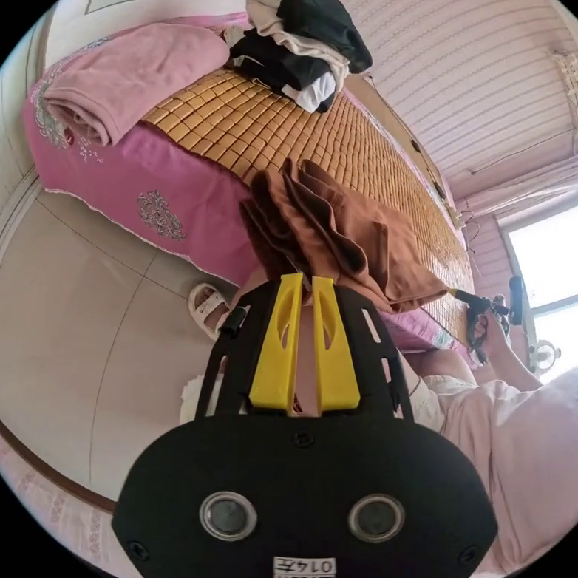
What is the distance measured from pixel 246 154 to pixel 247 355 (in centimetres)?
34.9

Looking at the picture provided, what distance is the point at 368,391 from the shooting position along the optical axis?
2.49 inches

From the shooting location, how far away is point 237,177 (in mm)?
296

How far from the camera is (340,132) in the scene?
541 mm

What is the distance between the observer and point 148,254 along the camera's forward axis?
0.647m

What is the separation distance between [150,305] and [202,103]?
23.89 inches

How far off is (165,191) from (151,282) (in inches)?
17.93

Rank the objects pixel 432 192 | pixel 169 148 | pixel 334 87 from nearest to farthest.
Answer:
pixel 169 148 < pixel 334 87 < pixel 432 192

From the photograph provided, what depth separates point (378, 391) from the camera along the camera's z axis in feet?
0.205

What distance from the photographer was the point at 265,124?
0.353m

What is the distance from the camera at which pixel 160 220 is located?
0.369m

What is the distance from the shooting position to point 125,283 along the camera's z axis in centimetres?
58.7

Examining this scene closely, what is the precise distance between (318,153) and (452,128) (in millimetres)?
2216

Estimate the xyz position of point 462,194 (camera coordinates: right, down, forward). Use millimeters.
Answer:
(2173, -1173, 1879)

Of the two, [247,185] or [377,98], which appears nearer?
[247,185]

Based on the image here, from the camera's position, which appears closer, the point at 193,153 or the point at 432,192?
the point at 193,153

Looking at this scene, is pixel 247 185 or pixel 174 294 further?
pixel 174 294

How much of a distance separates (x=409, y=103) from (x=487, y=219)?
62.03 inches

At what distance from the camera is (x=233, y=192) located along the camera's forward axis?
0.994 feet

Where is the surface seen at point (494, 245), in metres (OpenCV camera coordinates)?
(2.200, -0.433, 1.521)

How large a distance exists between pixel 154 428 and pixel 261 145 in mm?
844

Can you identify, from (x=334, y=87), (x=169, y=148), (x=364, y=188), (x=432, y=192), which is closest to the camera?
(x=169, y=148)

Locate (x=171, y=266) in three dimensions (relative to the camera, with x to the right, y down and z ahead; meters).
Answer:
(-0.425, -0.074, 0.687)
